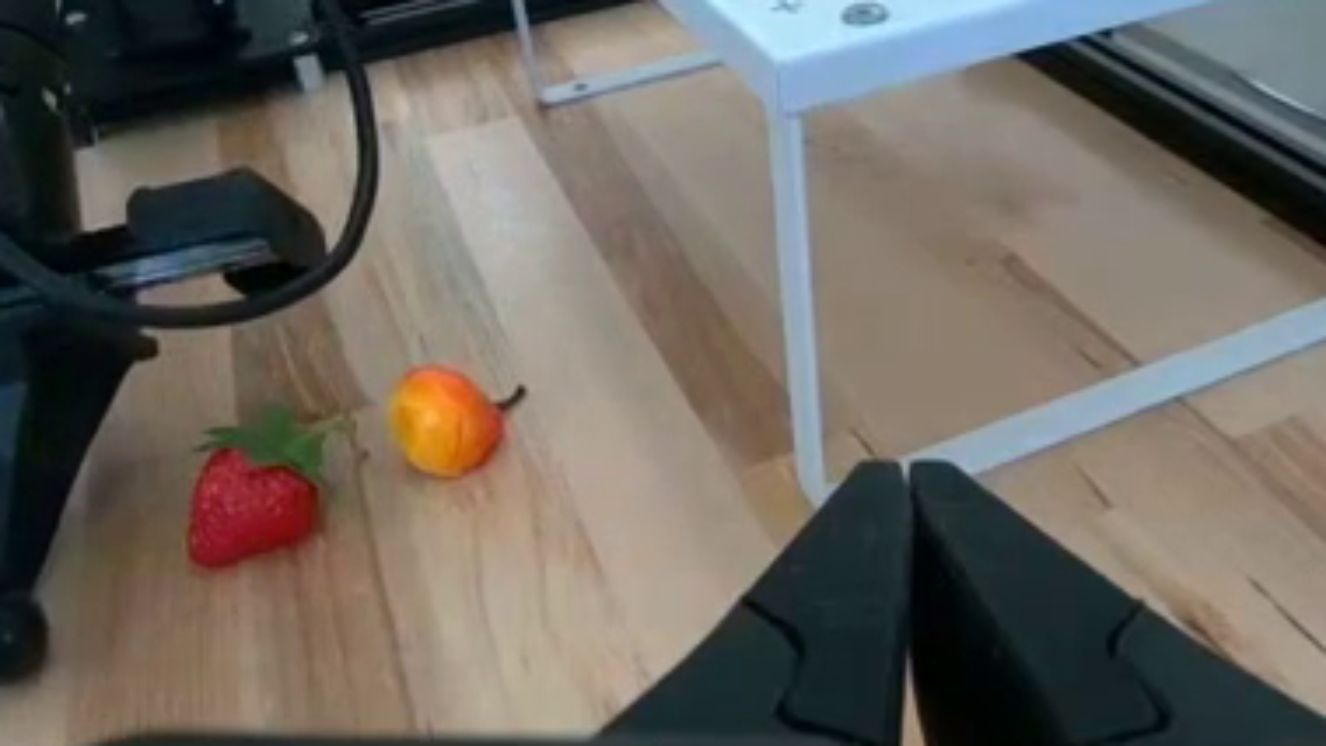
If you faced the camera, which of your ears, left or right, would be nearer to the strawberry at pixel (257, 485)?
right

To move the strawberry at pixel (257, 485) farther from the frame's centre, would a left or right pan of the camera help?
right

